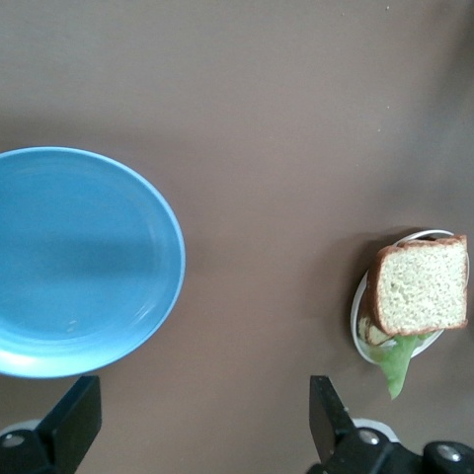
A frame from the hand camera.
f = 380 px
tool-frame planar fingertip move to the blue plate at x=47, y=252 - 139 millimetres to the left, 40 millimetres up
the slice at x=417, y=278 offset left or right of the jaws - 221 millimetres to the right
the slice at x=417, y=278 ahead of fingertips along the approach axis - 268 millimetres
